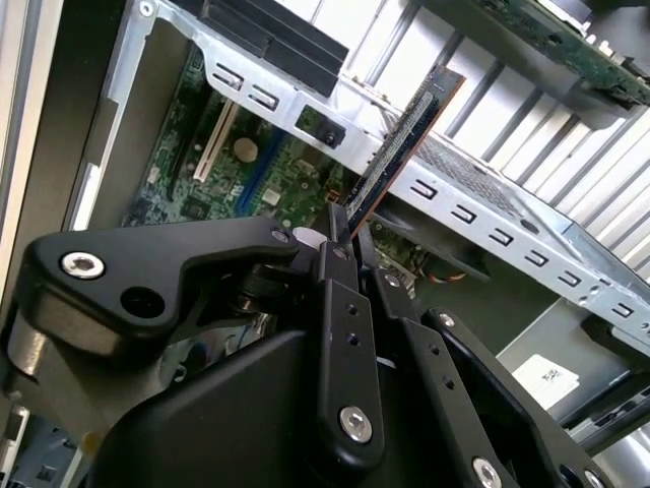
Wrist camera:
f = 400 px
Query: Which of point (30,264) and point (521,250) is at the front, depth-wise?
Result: Point (30,264)
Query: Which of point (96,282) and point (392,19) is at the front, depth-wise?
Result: Point (96,282)
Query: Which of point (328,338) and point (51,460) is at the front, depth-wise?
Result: Point (328,338)
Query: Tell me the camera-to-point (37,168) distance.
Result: 17.4 cm
